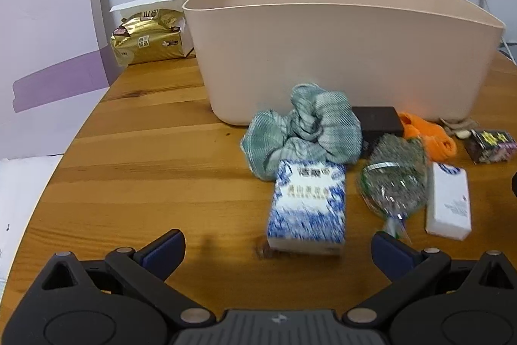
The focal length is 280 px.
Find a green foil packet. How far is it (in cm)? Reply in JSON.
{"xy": [395, 175], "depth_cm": 18.9}
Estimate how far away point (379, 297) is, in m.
0.067
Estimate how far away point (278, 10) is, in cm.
17.7
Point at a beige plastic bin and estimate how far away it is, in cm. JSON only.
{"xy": [340, 42], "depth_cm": 19.3}
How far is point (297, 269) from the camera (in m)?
0.169
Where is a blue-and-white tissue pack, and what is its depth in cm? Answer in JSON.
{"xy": [307, 208], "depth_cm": 17.3}
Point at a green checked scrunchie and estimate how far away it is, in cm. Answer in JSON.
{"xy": [306, 133], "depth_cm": 21.5}
